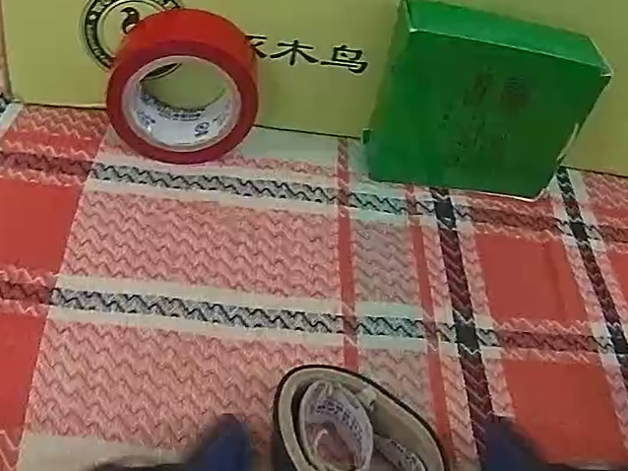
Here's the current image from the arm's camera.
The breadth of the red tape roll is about 43 millimeters.
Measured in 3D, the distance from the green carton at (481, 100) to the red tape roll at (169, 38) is 93 millimeters.
